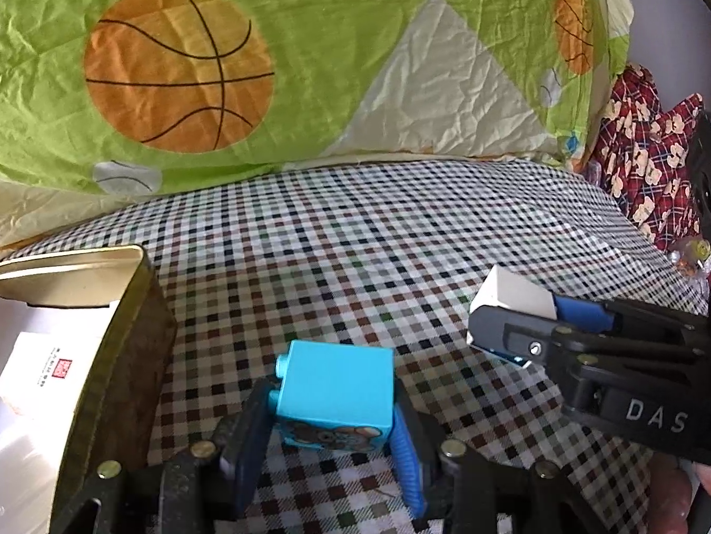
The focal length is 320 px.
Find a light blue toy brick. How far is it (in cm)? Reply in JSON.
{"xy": [332, 401], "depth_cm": 10.2}
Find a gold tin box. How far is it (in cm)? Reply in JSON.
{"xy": [119, 398], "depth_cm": 10.4}
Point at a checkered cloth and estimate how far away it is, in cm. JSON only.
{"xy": [373, 253], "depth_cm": 22.2}
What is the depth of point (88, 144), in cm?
18.7
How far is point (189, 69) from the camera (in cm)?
18.3
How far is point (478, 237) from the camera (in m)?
0.245
